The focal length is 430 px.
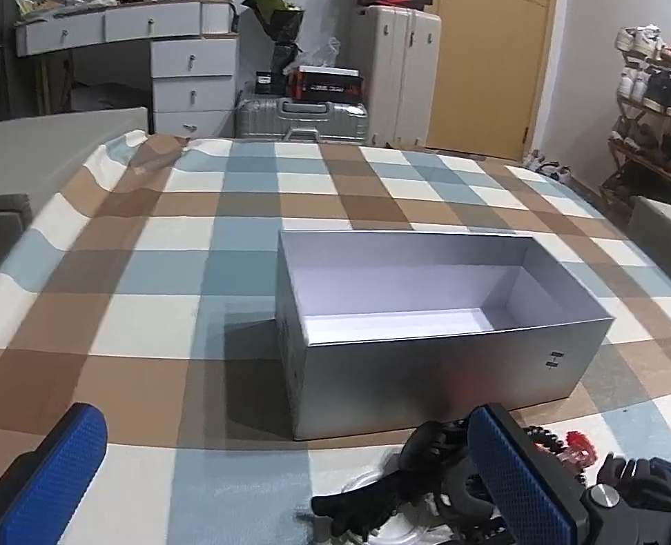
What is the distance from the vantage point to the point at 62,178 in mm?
357

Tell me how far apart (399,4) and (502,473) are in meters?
1.894

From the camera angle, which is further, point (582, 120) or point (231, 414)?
point (582, 120)

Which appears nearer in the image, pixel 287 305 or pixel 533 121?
pixel 287 305

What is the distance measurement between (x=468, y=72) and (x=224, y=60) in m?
1.365

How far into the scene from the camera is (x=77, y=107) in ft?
5.155

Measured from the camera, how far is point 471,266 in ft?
0.933

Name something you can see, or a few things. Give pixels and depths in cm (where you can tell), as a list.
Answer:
- checked cloth (162, 299): 27.5 cm
- open silver box (437, 327)

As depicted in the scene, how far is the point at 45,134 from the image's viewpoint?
468 mm

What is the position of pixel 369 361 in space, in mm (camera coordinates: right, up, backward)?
(15, -38, -177)

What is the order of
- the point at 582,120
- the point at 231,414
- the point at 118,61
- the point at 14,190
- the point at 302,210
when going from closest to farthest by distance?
the point at 231,414 → the point at 14,190 → the point at 302,210 → the point at 118,61 → the point at 582,120

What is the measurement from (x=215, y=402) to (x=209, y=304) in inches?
3.42

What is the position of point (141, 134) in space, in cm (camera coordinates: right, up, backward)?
(-27.3, 20.3, -54.3)

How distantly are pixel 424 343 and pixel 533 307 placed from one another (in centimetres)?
14.7

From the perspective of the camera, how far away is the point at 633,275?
0.406 metres

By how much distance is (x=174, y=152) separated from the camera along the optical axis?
0.523 meters

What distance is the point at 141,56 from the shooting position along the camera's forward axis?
1.723 meters

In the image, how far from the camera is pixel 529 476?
0.253ft
